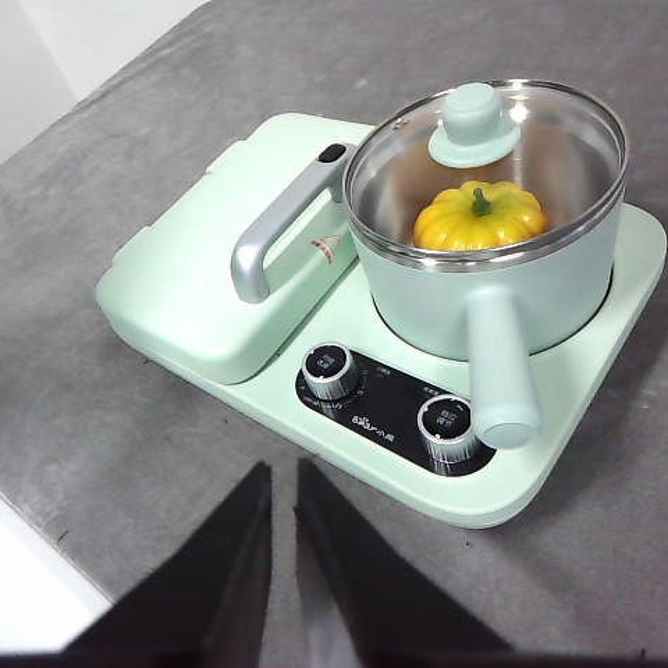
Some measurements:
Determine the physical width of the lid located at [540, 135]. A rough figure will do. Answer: 10 cm
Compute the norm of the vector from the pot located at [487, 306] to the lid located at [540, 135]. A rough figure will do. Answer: 12 cm
